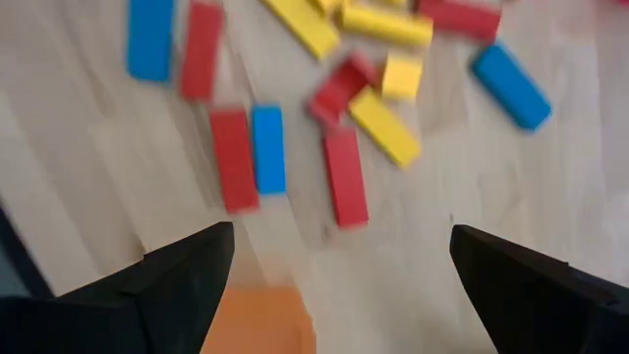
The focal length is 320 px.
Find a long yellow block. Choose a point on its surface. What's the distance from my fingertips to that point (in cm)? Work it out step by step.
Where the fingertips would meet: at (345, 233), depth ≈ 10.9 cm
Long yellow block: at (405, 29), depth ≈ 25.6 cm
Ahead = object depth − fingertip depth = 25.6 − 10.9 = 14.7 cm
Right of the fingertips ≈ 6.3 cm
Down from the fingertips ≈ -14.0 cm
Straight-line distance = √(ahead² + right² + down²) = √(14.7² + 6.3² + (-14.0)²) = 21.3 cm
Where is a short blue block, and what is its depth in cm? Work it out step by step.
Position in the image: (267, 129)
Edge pixels: (266, 105), (270, 193)
Apparent span = √((270 − 266)² + (193 − 105)²) = 88 px
Actual span ≈ 7.6 cm
Distance from the camera = focal length × actual span ÷ apparent span = 320 × 7.6 ÷ 88 = 27.6 cm
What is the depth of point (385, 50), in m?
0.282
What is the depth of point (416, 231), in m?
0.328
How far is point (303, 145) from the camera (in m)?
0.292
